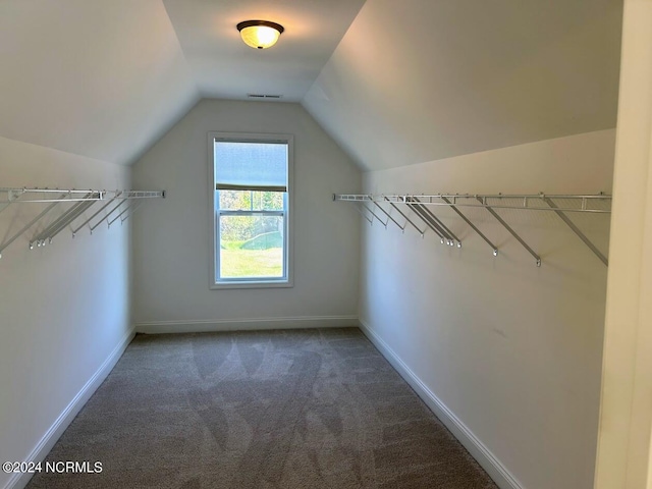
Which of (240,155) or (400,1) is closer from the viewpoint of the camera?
(400,1)

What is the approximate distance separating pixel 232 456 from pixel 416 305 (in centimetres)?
162

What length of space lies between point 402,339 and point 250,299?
1.85m

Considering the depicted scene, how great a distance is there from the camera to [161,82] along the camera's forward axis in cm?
316

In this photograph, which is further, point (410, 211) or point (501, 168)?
point (410, 211)

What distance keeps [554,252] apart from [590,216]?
252 millimetres

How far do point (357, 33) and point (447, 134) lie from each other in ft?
2.43

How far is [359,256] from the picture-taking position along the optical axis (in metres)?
5.01

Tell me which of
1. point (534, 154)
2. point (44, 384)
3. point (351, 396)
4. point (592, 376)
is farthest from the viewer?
point (351, 396)

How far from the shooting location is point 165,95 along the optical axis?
3.47 meters

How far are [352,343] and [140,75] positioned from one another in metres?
2.91

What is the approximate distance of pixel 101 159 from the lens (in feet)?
11.4

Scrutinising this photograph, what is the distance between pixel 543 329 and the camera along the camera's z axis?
6.56 ft

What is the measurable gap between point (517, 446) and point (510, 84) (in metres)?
1.62

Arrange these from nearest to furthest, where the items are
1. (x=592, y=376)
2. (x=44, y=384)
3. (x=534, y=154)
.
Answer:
(x=592, y=376)
(x=534, y=154)
(x=44, y=384)

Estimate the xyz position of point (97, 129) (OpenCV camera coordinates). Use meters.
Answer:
(-1.42, -0.71, 2.92)

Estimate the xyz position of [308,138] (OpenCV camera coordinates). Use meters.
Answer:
(-0.18, -1.09, 4.80)

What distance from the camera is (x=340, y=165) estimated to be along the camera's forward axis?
4883mm

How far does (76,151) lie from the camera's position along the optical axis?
2943 mm

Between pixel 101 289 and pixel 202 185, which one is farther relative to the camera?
pixel 202 185

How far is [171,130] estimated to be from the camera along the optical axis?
4551mm

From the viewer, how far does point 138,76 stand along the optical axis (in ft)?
8.94

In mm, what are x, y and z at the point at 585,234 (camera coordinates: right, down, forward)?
(961, -36, 1743)
